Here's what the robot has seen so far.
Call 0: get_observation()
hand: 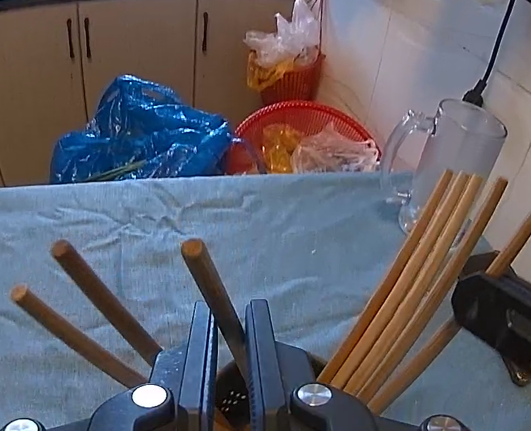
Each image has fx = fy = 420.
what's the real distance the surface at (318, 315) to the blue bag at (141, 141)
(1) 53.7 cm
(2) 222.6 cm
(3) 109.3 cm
(1) 53.7 cm

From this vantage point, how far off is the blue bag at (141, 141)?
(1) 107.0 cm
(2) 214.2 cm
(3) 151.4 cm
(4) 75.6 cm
(4) 75.6 cm

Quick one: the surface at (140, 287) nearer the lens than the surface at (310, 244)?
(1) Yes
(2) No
(1) Yes

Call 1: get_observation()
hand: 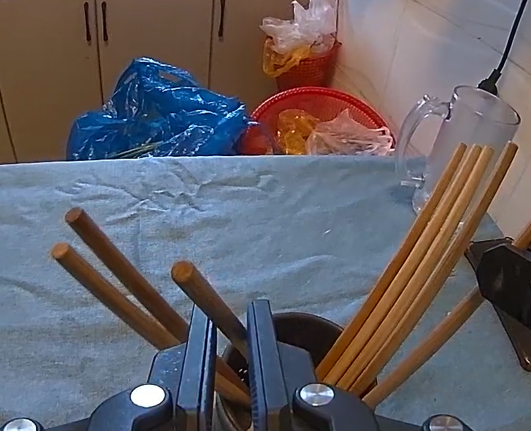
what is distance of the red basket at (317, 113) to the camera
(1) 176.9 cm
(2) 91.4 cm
(2) 91.4 cm

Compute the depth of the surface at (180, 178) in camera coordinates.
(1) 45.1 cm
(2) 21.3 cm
(1) 45.1 cm

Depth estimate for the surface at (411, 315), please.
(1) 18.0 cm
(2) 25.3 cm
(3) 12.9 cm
(1) 18.0 cm

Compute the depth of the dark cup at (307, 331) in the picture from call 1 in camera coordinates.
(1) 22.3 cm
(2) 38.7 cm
(1) 22.3 cm

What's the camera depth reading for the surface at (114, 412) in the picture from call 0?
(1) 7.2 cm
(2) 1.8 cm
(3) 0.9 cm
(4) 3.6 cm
(1) 7.2 cm

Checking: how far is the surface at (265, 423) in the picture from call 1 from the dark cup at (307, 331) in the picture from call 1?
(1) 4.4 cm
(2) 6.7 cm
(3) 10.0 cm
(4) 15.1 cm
(4) 15.1 cm

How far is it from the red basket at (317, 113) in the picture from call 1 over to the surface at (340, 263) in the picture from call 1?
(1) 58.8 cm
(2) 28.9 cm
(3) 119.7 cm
(1) 58.8 cm

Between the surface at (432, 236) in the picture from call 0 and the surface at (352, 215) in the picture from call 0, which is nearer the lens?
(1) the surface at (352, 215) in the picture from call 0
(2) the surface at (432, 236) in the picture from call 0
(2) the surface at (432, 236) in the picture from call 0

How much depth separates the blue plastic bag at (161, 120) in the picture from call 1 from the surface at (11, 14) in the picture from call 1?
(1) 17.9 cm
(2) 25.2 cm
(2) 25.2 cm

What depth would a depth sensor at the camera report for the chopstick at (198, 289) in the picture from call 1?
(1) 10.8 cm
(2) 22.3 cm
(1) 10.8 cm

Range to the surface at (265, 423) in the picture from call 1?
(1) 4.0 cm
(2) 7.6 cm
(2) 7.6 cm

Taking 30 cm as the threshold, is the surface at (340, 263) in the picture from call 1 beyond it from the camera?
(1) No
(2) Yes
(2) Yes

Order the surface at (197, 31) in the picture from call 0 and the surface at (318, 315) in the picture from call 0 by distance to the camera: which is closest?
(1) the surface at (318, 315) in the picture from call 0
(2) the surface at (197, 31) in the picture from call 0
(1) the surface at (318, 315) in the picture from call 0

